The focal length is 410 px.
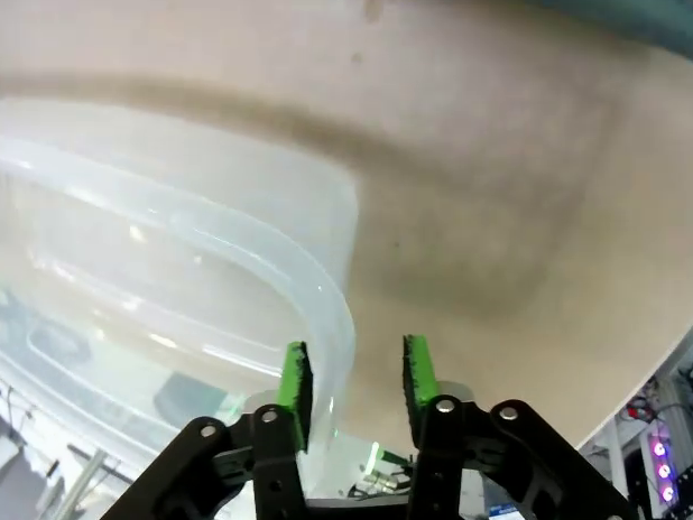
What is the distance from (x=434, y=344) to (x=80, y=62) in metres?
0.266

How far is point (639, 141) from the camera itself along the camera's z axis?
137 mm

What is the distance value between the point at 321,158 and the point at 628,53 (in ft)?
0.472

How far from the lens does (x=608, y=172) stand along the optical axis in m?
0.149

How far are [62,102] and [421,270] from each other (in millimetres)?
240

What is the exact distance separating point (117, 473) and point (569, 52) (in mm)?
963

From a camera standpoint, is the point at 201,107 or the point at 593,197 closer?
the point at 593,197

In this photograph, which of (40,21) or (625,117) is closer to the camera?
(625,117)

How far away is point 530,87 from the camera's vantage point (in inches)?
5.57

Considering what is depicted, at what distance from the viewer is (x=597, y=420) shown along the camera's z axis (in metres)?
0.231

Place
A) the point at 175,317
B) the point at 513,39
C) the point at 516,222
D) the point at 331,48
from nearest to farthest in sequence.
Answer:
the point at 513,39 → the point at 331,48 → the point at 516,222 → the point at 175,317

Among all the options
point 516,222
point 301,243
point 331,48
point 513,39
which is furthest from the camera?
point 301,243

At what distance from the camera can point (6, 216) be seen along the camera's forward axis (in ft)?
0.889

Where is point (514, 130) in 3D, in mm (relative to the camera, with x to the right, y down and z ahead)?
(69, -54, 153)

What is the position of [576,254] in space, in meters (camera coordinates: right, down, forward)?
(0.110, -0.003, 0.175)

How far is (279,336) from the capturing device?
0.825 ft

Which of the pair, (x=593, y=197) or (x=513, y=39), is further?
(x=593, y=197)

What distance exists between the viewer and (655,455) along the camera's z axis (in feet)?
4.082

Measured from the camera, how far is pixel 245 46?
0.161 meters

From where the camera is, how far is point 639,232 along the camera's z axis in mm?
158

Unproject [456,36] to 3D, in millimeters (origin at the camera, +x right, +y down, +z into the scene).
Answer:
(43, -87, 138)

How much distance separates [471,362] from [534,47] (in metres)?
0.172

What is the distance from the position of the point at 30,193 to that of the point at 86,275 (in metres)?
0.083
